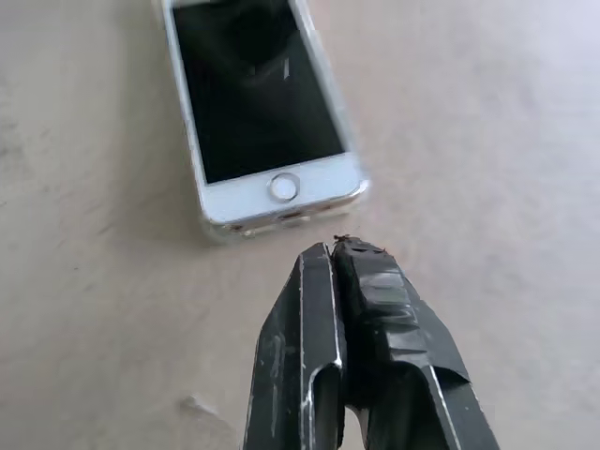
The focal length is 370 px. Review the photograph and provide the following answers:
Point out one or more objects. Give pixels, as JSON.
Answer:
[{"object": "clear plastic phone case", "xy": [217, 229]}]

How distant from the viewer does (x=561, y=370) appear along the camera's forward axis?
0.410ft

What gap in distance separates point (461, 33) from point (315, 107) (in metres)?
0.087

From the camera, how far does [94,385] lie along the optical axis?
0.386 ft

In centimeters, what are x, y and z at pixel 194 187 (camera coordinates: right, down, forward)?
(-3.9, -1.4, 14.2)

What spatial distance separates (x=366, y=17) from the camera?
16.9 cm

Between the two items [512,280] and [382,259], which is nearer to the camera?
[382,259]

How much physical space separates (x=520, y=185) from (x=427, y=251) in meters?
0.049

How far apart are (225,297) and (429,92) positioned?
0.120 m

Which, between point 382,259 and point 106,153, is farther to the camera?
point 106,153

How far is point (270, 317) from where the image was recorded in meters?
0.068

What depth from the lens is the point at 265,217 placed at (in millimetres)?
128

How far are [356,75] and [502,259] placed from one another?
0.096m

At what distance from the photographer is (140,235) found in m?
0.135

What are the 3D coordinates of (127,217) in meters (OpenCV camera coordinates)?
(-0.062, -0.002, 0.137)

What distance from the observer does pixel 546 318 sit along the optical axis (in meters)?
0.130

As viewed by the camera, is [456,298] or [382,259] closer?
[382,259]

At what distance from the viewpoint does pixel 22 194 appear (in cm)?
13.8
